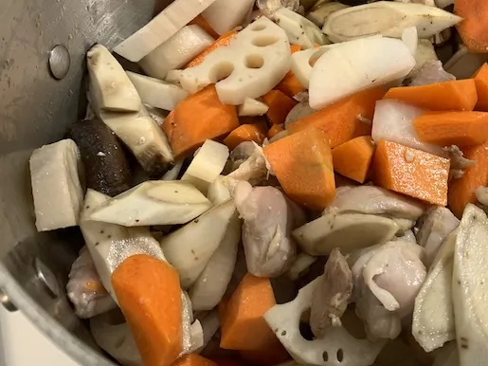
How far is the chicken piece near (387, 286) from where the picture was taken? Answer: approx. 0.391 m
